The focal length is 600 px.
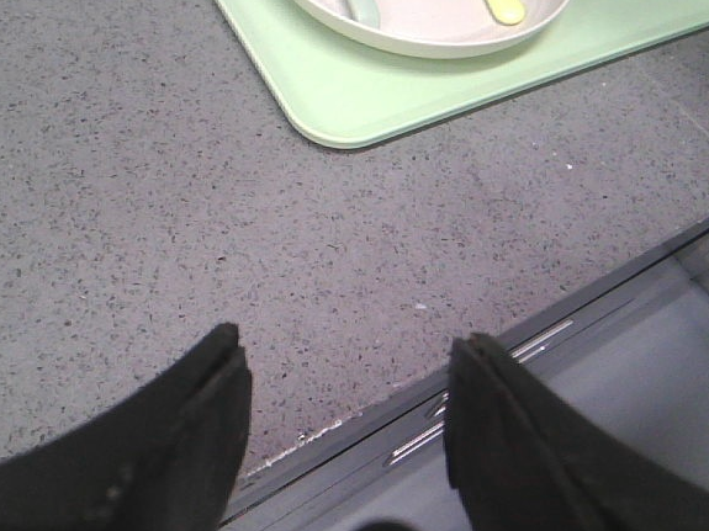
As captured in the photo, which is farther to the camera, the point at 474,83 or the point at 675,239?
the point at 474,83

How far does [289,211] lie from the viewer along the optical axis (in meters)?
0.321

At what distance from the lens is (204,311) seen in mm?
289

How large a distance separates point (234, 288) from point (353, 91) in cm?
14.6

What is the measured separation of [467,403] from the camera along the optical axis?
11.0 centimetres

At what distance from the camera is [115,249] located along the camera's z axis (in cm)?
29.7

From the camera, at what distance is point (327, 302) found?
0.299 metres

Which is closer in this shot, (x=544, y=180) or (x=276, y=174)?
(x=276, y=174)

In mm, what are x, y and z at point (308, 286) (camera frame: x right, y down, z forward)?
(-23, 10, 302)

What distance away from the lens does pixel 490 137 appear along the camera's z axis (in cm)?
36.5

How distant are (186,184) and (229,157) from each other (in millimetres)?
29

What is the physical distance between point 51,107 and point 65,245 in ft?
0.293

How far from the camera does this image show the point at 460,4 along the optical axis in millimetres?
412

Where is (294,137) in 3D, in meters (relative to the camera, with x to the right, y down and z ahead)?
(-0.035, -0.074, 0.344)

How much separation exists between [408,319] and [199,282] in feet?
0.341

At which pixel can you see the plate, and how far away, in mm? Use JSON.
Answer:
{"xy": [437, 19], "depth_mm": 402}

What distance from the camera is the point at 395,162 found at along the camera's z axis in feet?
1.135

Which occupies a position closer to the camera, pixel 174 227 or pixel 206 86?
pixel 174 227
